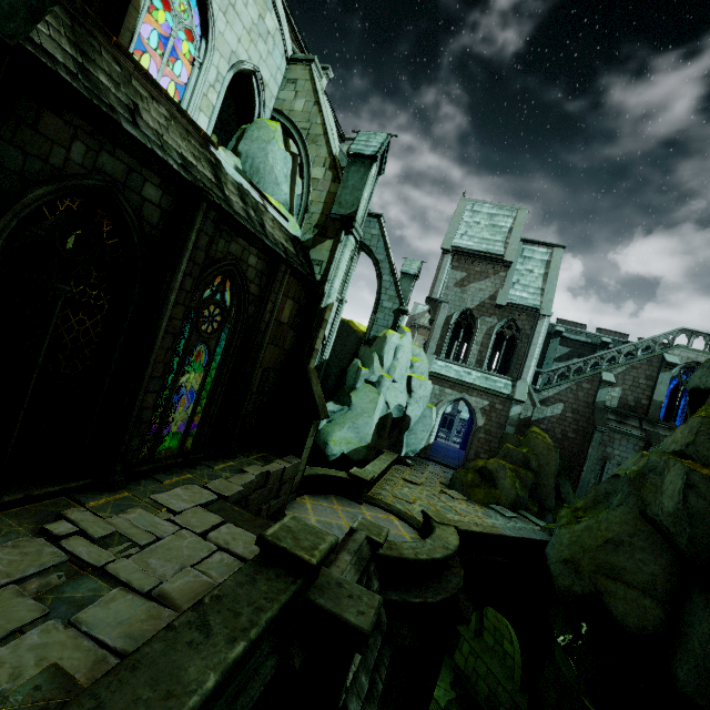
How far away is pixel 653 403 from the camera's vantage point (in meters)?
23.7

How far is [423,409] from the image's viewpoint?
78.1 ft

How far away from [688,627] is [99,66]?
16565mm

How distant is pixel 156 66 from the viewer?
21.8m

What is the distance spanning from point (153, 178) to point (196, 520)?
592cm

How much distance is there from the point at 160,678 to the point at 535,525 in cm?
1947

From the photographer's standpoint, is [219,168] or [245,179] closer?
[219,168]

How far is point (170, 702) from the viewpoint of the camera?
104 inches

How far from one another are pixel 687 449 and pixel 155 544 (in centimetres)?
1363

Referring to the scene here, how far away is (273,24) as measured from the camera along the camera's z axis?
12.4 metres

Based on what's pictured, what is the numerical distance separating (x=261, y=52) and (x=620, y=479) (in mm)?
19713

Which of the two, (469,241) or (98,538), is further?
(469,241)

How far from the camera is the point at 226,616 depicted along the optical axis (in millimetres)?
3572

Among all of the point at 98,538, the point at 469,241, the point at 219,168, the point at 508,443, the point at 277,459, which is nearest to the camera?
the point at 98,538

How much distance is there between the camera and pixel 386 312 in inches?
924

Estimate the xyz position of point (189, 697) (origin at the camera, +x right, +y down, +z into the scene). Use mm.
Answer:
(-1265, 2610, 2707)

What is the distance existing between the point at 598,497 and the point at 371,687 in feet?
37.8

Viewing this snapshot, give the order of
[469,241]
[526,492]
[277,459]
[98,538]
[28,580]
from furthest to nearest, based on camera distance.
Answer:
[469,241] → [526,492] → [277,459] → [98,538] → [28,580]

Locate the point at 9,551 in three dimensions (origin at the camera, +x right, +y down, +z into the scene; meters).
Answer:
(-4.26, 2.43, 4.38)

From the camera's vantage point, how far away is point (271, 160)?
12.4 meters

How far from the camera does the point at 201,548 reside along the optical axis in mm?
5609

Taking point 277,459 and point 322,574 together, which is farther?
point 277,459

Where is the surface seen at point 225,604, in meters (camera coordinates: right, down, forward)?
(-1.36, 2.61, 3.72)
